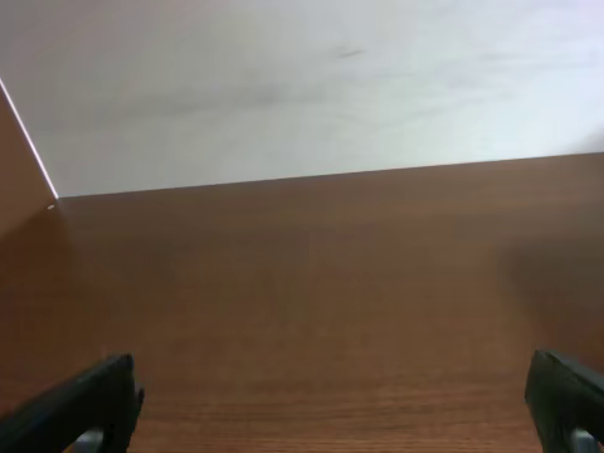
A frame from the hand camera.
<question>Quick check: how far is the spot at pixel <3, 169> from the spot at pixel <227, 390>?
A. 107.2 centimeters
B. 55.2 centimeters</question>
<answer>B.</answer>
<question>Can you tell how far the spot at pixel <335, 407> is from the camera?
A. 27.7 centimeters
B. 46.6 centimeters</question>
<answer>A.</answer>
<question>Let me know the depth of the spot at pixel <355, 359>.
A. 30.9 centimeters
B. 15.0 centimeters
C. 21.5 centimeters</question>
<answer>A.</answer>
<question>Estimate the true distance between the spot at pixel <355, 359> and the spot at pixel <240, 175>.
A. 99.9 centimeters
B. 64.1 centimeters
C. 155.7 centimeters
D. 41.2 centimeters</question>
<answer>D.</answer>
<question>Find which of the spot at pixel <466, 380> and the spot at pixel <433, 214> lies farther from the camera.
A. the spot at pixel <433, 214>
B. the spot at pixel <466, 380></question>
<answer>A.</answer>
<question>What's farther from the viewpoint: the spot at pixel <3, 169> or the spot at pixel <227, 390>?
A. the spot at pixel <3, 169>
B. the spot at pixel <227, 390></question>
<answer>A.</answer>
